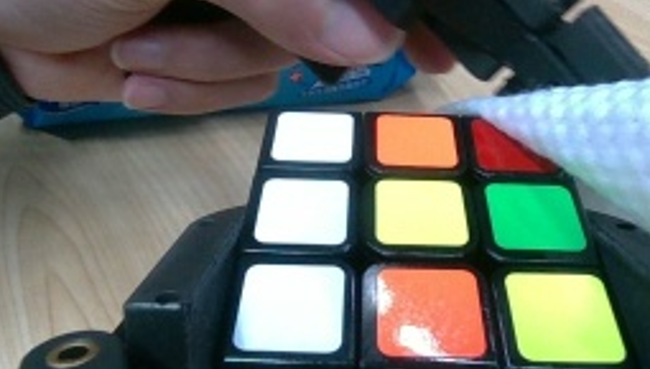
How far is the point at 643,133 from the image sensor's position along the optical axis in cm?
9.7

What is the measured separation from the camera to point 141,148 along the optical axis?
0.273m

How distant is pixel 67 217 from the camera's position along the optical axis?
24.3cm

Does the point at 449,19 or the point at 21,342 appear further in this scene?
the point at 21,342

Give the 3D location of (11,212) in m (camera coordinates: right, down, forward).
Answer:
(-0.134, 0.012, 0.244)

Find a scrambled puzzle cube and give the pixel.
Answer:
(421, 293)

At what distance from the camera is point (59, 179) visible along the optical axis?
0.258m

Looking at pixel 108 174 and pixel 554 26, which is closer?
pixel 554 26

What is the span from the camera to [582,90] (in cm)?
10.5

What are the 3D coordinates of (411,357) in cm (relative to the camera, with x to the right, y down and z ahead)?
(1.0, 2.0, 6.3)

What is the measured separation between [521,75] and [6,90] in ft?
0.463

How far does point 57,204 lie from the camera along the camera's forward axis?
24.8 centimetres

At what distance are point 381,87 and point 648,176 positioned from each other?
8.05 inches

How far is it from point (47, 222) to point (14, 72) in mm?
97

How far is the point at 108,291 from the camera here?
8.58 inches

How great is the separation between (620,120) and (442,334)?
0.200 ft

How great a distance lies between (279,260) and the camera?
0.072 metres

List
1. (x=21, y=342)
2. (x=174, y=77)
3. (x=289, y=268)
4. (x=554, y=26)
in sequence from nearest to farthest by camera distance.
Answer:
(x=289, y=268) < (x=554, y=26) < (x=174, y=77) < (x=21, y=342)
